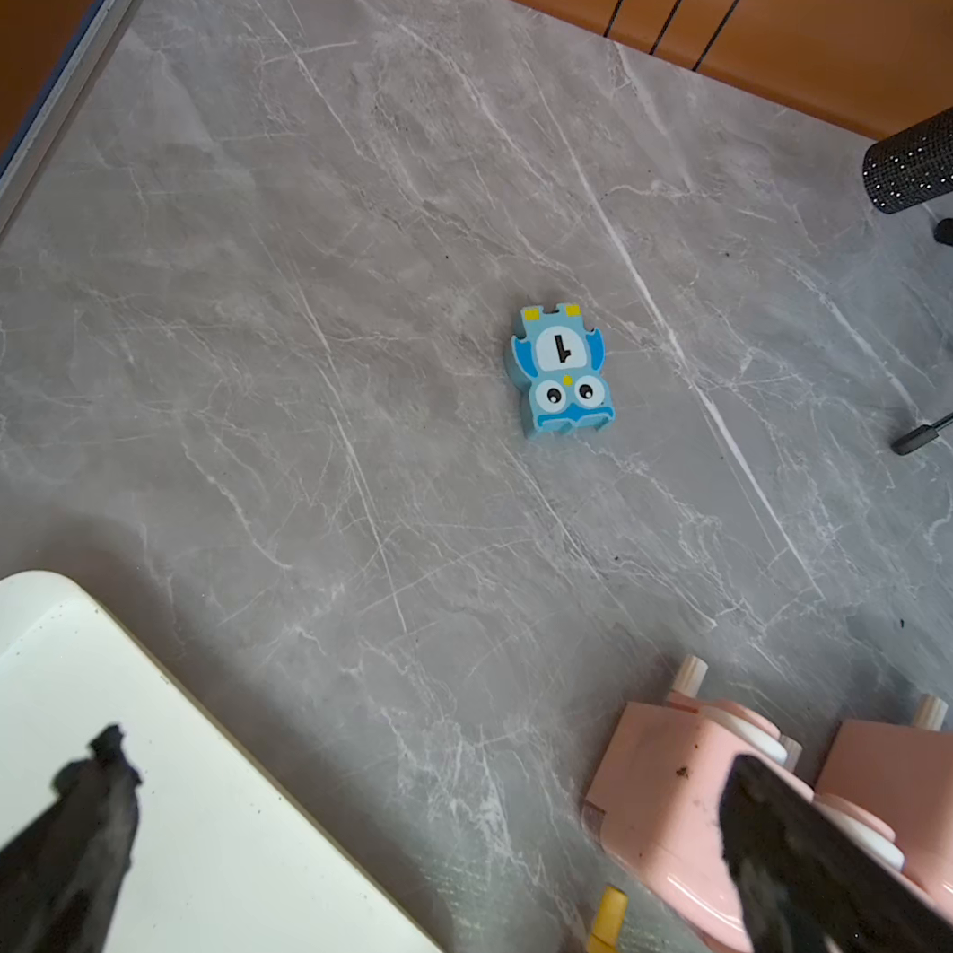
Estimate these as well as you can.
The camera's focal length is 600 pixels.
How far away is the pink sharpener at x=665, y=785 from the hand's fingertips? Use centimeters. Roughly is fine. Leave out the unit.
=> 18
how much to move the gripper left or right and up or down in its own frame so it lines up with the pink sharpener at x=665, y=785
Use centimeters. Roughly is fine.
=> right by 9 / down by 13
